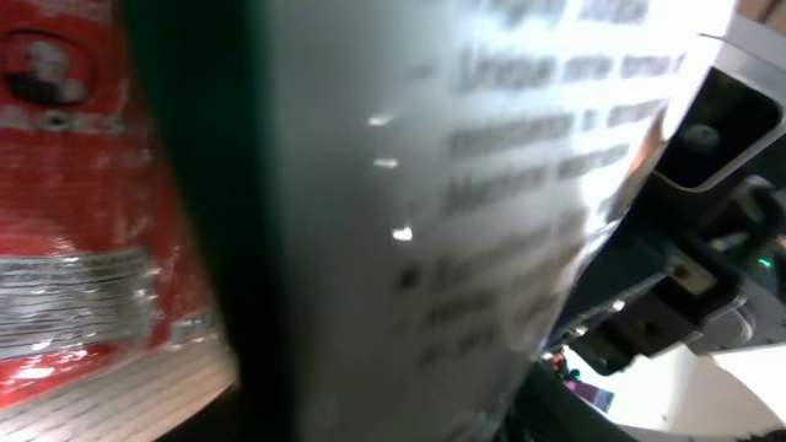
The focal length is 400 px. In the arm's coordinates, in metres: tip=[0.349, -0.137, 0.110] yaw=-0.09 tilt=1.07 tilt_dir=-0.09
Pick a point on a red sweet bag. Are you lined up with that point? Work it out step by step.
Red sweet bag: at (105, 300)
Spot straight below the gripper: (163, 264)
Offset right in the picture ≈ -0.020 m
Offset up in the picture ≈ -0.002 m
Picture right, in the arm's axes = (cos(yaw), sin(yaw)) = (cos(-0.09), sin(-0.09)) = (0.996, -0.090)
Picture up, in the arm's axes = (-sin(yaw), cos(yaw)) = (0.090, 0.996)
Move = offset right × picture right + offset up × picture up = -0.020 × (0.996, -0.090) + (-0.002) × (0.090, 0.996) = (-0.020, 0.000) m
Goal = tip + move = (0.349, -0.137) + (-0.020, 0.000) = (0.329, -0.137) m
Length of the move = √((-0.020)² + 0.000²) = 0.02000 m
Lined up (within 0.02 m)? 0.02000 ≥ 0.02, so no
